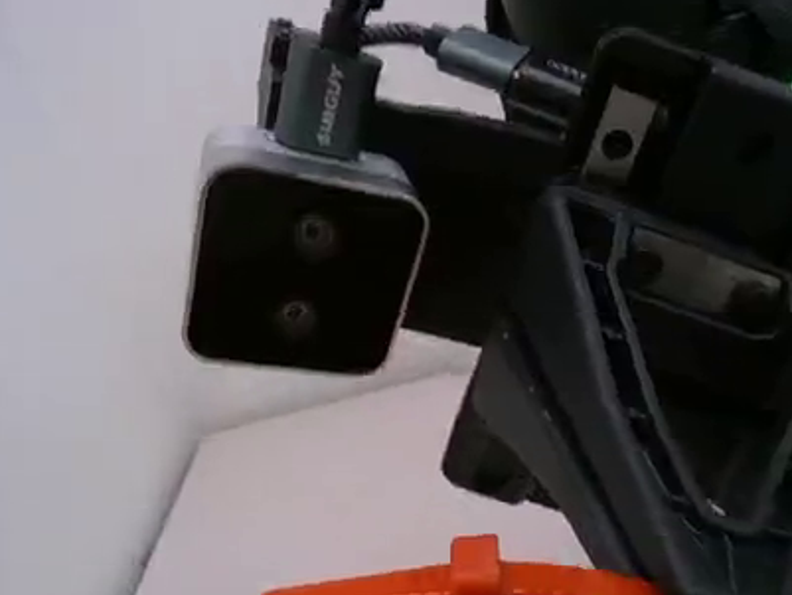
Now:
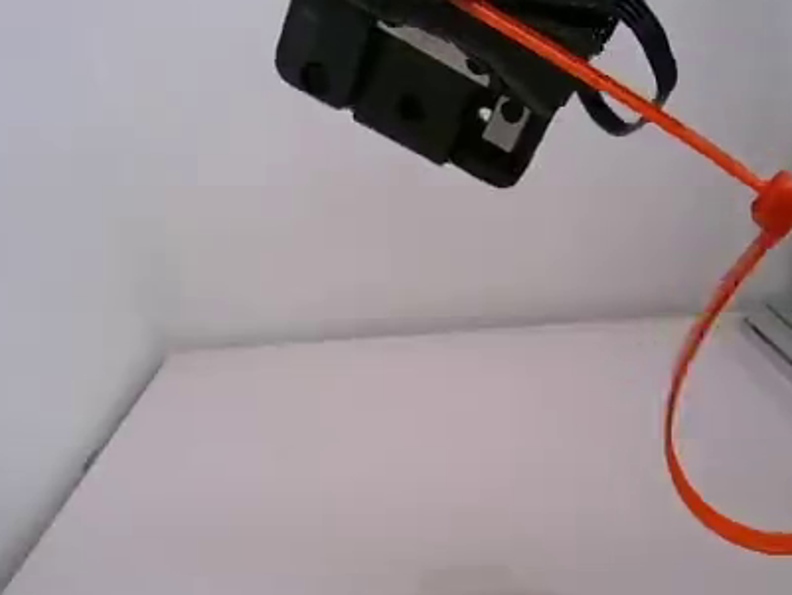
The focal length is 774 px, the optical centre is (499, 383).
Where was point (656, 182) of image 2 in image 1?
hidden
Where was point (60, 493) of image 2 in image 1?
out of view
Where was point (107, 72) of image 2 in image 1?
[96, 176]
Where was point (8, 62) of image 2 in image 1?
[1, 190]
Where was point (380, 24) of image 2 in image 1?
moved
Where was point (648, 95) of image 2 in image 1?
hidden
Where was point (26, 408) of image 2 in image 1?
[75, 522]
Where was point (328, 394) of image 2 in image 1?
[363, 451]
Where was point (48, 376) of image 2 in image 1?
[90, 486]
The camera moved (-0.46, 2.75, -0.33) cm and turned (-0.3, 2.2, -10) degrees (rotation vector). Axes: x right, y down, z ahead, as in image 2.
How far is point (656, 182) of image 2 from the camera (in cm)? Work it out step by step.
Match in image 1: hidden, so can't triangulate
Depth by eye ≈ 88.1 cm
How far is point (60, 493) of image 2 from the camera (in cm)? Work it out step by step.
Match in image 1: out of view, so can't triangulate
Depth by eye ≈ 65.3 cm
